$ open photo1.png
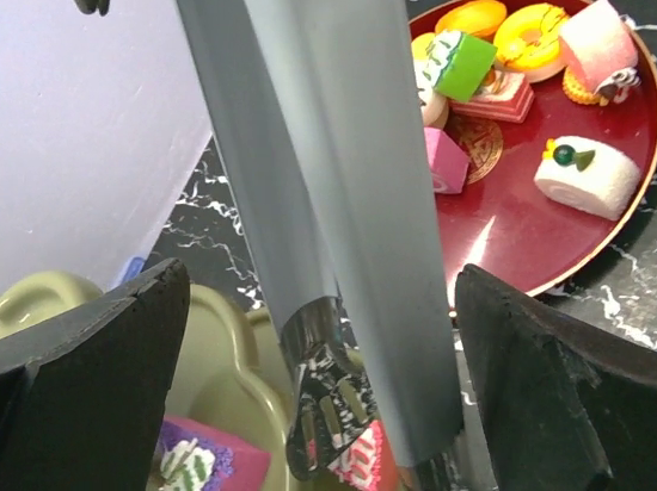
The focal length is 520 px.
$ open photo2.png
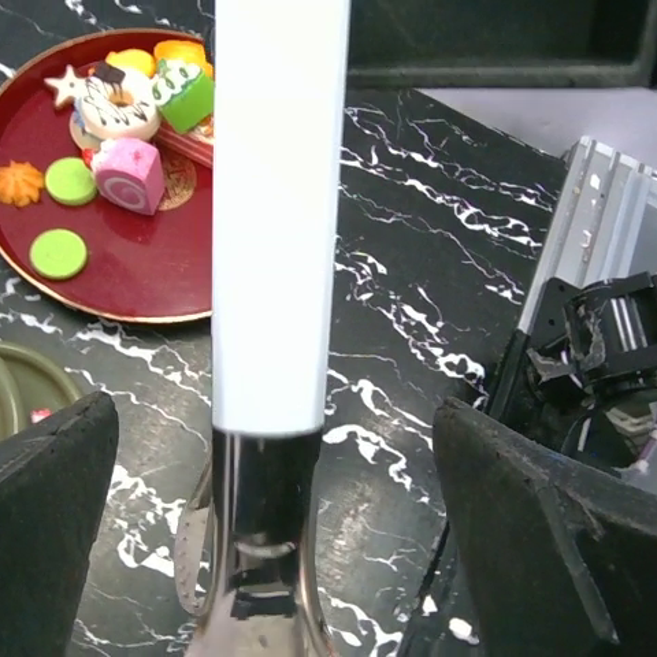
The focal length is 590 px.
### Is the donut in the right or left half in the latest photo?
left

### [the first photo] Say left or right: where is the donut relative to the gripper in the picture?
right

